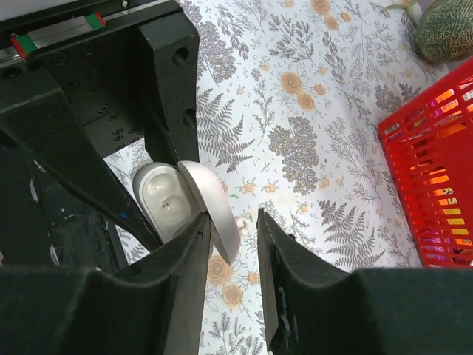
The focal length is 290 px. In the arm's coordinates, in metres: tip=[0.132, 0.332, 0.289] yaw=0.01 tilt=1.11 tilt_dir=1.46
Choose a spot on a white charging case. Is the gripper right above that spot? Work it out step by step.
White charging case: pixel (171, 195)
Going straight down, the gripper lands at: (234, 218)
Offset right in the picture ≈ -0.032 m
Offset up in the picture ≈ 0.011 m
Picture right, in the arm's axes = (cos(yaw), sin(yaw)) = (cos(0.01), sin(0.01)) = (1.000, 0.010)
Picture up, in the arm's axes = (-sin(yaw), cos(yaw)) = (-0.010, 1.000)
Move = offset right × picture right + offset up × picture up = -0.032 × (1.000, 0.010) + 0.011 × (-0.010, 1.000) = (-0.032, 0.011) m
New position = tip + move = (0.132, 0.332) + (-0.032, 0.011) = (0.100, 0.343) m
Length of the move = √((-0.032)² + 0.011²) = 0.034 m
Lined up (within 0.02 m)? 0.034 ≥ 0.02, so no
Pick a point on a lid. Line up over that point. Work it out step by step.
Lid: pixel (205, 188)
Going straight down, the gripper lands at: (234, 218)
Offset right in the picture ≈ -0.016 m
Offset up in the picture ≈ 0.014 m
Picture right, in the arm's axes = (cos(yaw), sin(yaw)) = (cos(0.01), sin(0.01)) = (1.000, 0.010)
Picture up, in the arm's axes = (-sin(yaw), cos(yaw)) = (-0.010, 1.000)
Move = offset right × picture right + offset up × picture up = -0.016 × (1.000, 0.010) + 0.014 × (-0.010, 1.000) = (-0.016, 0.014) m
New position = tip + move = (0.132, 0.332) + (-0.016, 0.014) = (0.116, 0.346) m
Length of the move = √((-0.016)² + 0.014²) = 0.021 m
Lined up before the move (within 0.02 m)? 0.021 ≥ 0.02, so no
